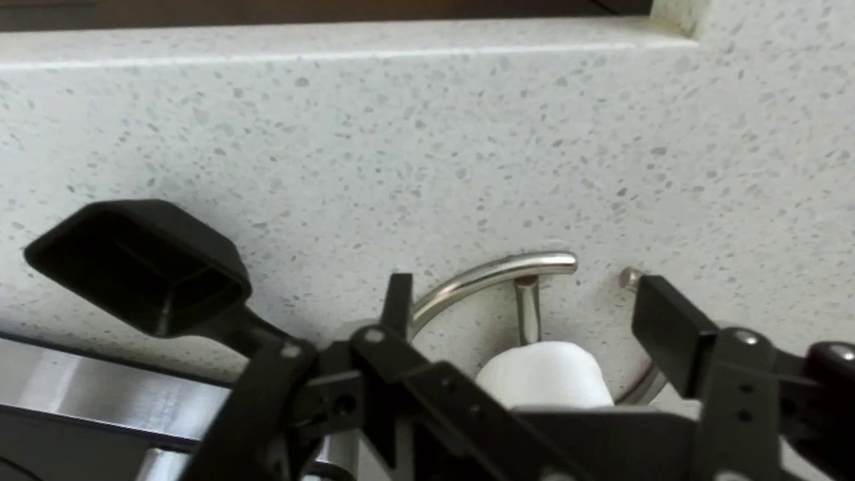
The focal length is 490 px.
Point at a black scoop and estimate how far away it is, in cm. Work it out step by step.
Pixel: (145, 260)
Opposite edges: (69, 217), (268, 334)
Apparent span = √((268 - 69)² + (334 - 217)²) = 231 px
True span ≈ 7.4 cm
Distance = focal length × true span / apparent span = 490 × 7.4 / 231 = 15.7 cm
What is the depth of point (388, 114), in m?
0.15
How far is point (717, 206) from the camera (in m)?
0.19
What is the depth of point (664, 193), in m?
0.18
